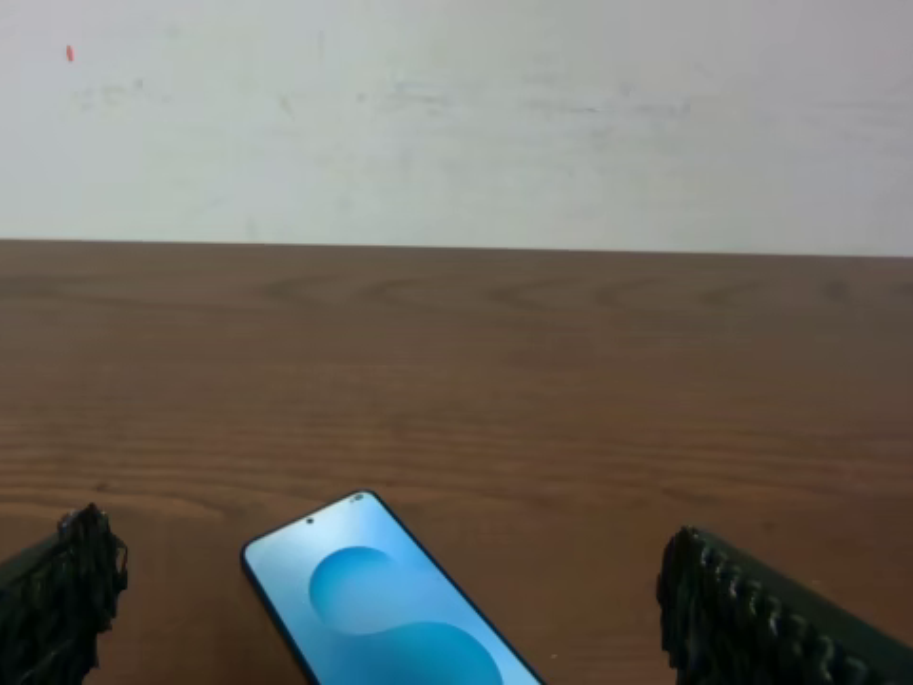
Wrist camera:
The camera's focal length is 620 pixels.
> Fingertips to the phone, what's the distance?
Roughly 18.7 cm
